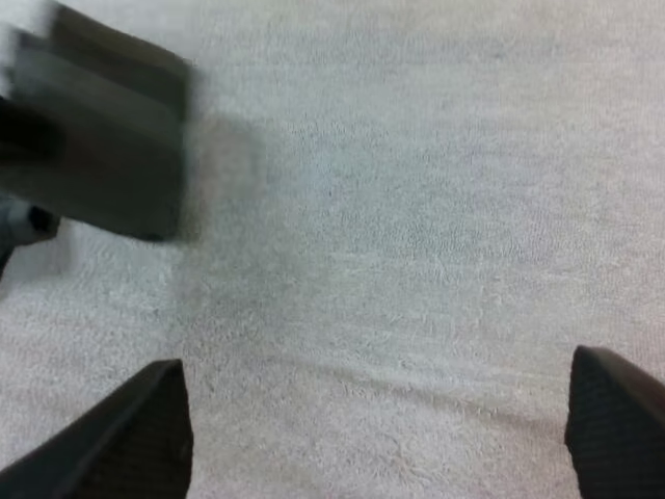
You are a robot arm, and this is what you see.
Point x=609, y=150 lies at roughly 0.44 meters from the camera.
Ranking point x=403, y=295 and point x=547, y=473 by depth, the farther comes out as point x=403, y=295.
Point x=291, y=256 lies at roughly 0.48 meters from the camera.
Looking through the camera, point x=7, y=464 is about 0.48 meters away.
